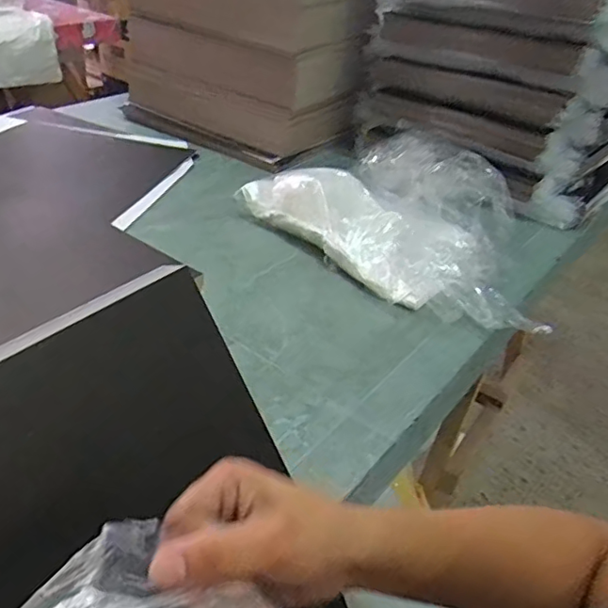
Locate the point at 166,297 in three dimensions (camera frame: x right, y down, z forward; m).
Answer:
(-0.111, -0.005, 0.453)

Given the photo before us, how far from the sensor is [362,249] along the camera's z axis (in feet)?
2.838

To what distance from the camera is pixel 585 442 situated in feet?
6.371

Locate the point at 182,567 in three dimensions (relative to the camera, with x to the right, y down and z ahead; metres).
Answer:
(-0.052, 0.112, 0.240)

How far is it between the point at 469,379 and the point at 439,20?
0.668 m

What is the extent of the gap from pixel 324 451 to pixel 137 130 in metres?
1.050

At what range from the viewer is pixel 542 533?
0.364 metres

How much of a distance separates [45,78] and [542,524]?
2435 millimetres

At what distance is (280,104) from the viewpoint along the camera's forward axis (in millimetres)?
1203

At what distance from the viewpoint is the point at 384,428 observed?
25.78 inches

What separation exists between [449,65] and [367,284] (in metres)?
0.492

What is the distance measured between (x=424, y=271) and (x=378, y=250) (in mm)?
75

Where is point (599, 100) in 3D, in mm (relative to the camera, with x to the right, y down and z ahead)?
(537, -371, 1027)

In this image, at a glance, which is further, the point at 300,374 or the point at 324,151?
the point at 324,151

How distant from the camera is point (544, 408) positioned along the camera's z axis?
1.960 meters

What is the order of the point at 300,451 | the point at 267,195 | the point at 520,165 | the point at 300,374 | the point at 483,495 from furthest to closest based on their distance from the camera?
1. the point at 483,495
2. the point at 520,165
3. the point at 267,195
4. the point at 300,374
5. the point at 300,451

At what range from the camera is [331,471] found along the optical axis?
1.943 feet

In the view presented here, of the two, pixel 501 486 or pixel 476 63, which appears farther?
pixel 501 486

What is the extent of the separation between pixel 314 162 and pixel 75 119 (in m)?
0.683

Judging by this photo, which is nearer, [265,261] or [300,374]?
[300,374]

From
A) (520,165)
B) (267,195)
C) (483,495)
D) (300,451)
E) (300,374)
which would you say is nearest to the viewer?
(300,451)

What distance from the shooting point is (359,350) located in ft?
2.477

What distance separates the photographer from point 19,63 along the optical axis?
6.970ft
